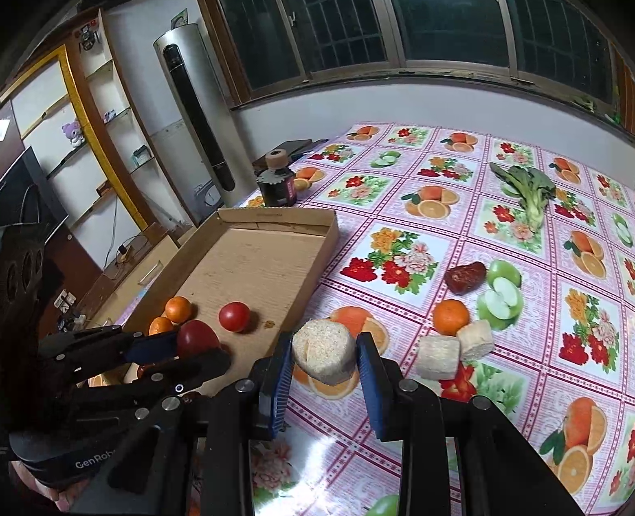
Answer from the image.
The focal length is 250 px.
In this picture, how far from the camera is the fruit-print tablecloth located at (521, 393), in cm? ~12.7 cm
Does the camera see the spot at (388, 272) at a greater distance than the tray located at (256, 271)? No
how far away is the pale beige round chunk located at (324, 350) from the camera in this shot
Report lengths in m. ~0.100 m
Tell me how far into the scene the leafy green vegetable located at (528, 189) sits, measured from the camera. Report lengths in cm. ~25.8 cm
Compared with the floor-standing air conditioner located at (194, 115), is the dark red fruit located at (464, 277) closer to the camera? Yes
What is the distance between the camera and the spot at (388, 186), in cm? ~37.9 cm
